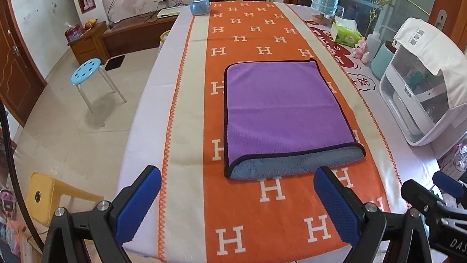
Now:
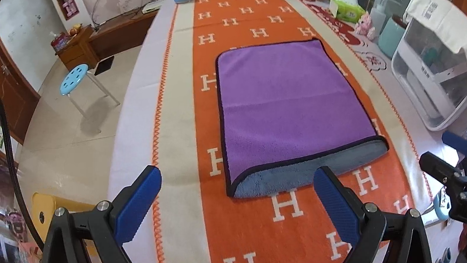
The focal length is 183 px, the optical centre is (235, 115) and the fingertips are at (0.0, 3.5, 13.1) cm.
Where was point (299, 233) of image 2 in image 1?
[281, 214]
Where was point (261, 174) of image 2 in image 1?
[253, 162]
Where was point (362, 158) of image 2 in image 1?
[339, 159]
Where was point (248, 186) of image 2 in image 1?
[242, 170]
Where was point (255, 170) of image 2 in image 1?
[248, 157]
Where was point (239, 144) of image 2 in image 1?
[237, 138]
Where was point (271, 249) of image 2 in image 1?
[256, 225]
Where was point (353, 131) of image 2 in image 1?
[333, 137]
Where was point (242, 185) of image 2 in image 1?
[237, 168]
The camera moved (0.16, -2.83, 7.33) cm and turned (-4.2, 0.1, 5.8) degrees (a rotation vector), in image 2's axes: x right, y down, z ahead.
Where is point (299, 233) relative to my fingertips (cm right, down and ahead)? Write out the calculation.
Same point in image 1: (281, 214)
Lens distortion: too large to triangulate
Depth by eye ≈ 20.6 cm
Right of the camera ≈ 9.0 cm
Down from the camera ≈ 16.6 cm
Offset = (right, down, depth) - fingertips = (9.0, 16.6, 20.6) - (0.0, 3.5, 13.1) = (9.0, 13.1, 7.5) cm
Is that point where the fingertips would close? no
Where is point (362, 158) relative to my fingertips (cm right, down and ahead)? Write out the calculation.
Same point in image 1: (339, 159)
Lens distortion: too large to triangulate
Depth by eye ≈ 24.7 cm
Right of the camera ≈ 21.2 cm
Down from the camera ≈ 7.1 cm
Offset = (right, down, depth) - fingertips = (21.2, 7.1, 24.7) - (0.0, 3.5, 13.1) = (21.2, 3.6, 11.6) cm
Is that point where the fingertips would close? no
